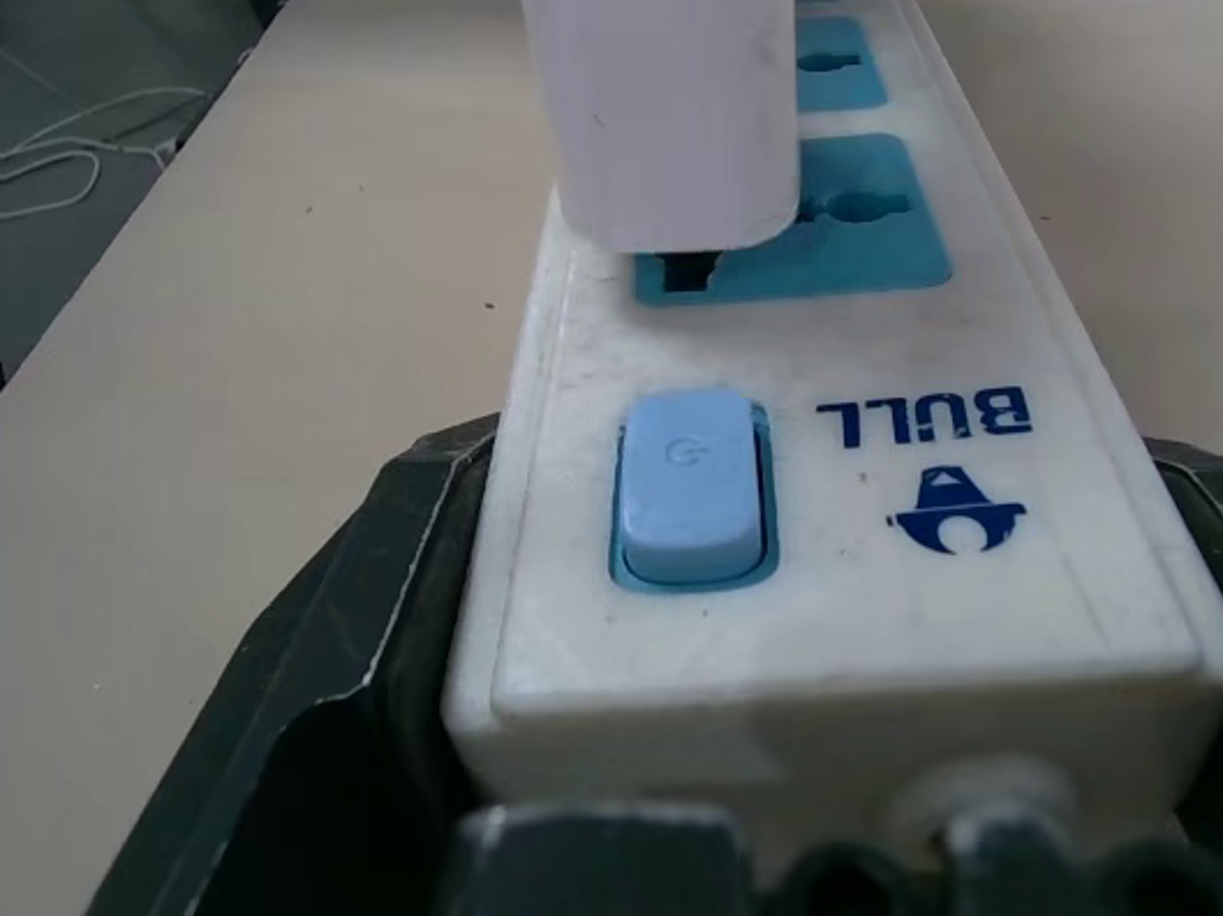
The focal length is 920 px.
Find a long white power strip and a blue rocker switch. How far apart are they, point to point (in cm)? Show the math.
Long white power strip: at (983, 591), depth ≈ 6.4 cm
Blue rocker switch: at (690, 523), depth ≈ 6.6 cm
Difference in the image plane ≈ 2.1 cm
Depth difference = 6.6 - 6.4 = 0.2 cm
Distance = sqrt(difference in the image plane^2 + depth difference^2) = sqrt(2.1^2 + 0.2^2) = 2.1 cm
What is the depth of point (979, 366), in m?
0.079
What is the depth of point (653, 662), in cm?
6.1
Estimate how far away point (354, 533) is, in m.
0.068
